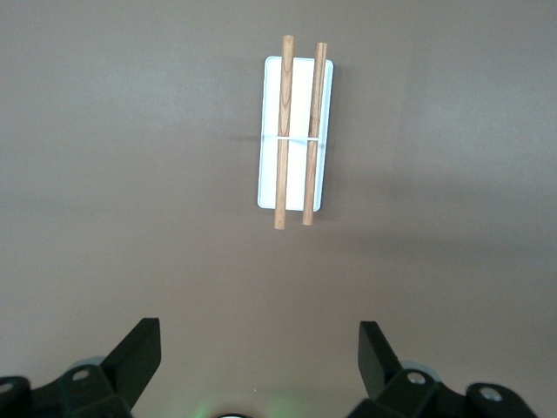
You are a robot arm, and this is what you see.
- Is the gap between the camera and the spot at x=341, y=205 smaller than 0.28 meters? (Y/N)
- N.
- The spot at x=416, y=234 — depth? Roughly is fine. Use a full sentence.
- The range from the camera to the spot at x=416, y=234 is 0.58 meters.
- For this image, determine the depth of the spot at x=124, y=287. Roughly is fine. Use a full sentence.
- From where the picture was taken, the spot at x=124, y=287 is about 0.62 meters away.
